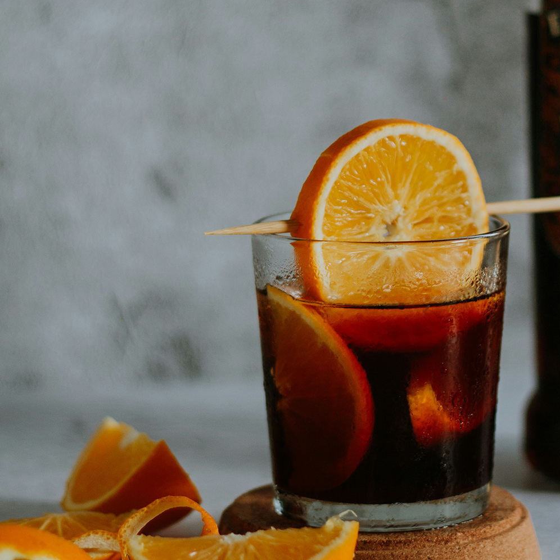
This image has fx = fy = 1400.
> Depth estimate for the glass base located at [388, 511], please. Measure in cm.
~45.5 centimeters
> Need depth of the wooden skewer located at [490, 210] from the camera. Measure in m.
~0.480 meters
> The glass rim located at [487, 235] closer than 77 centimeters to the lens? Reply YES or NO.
YES
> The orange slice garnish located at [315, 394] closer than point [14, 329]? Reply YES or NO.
YES
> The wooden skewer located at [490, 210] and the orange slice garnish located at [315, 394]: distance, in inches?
~3.5 inches
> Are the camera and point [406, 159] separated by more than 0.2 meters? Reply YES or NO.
YES
